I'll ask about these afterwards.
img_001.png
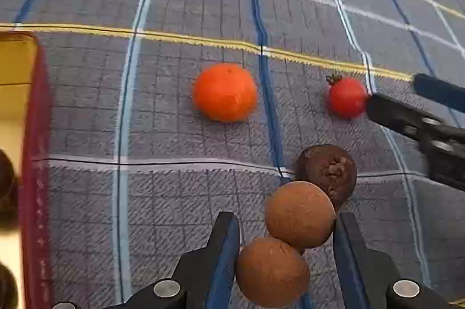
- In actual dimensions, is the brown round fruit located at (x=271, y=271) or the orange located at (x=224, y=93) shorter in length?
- the brown round fruit
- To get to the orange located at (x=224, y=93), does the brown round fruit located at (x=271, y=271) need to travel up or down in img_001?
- up
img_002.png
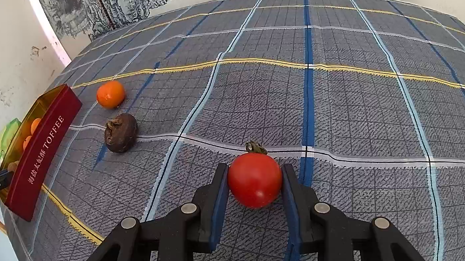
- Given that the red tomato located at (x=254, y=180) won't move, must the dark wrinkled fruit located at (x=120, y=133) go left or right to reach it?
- right
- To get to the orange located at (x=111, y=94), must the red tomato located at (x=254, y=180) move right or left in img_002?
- left
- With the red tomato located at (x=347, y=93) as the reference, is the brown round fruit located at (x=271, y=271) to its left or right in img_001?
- left
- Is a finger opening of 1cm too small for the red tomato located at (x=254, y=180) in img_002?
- yes
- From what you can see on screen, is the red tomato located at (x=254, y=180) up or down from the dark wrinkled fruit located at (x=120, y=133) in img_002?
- down
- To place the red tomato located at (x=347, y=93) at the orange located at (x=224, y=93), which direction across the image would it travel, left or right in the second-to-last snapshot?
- left
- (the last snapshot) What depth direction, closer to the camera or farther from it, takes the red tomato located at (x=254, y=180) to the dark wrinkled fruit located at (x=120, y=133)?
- farther
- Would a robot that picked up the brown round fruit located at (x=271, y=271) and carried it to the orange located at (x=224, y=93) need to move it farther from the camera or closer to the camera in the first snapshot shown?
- farther
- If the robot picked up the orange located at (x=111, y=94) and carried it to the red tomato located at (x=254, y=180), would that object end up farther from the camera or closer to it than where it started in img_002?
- closer
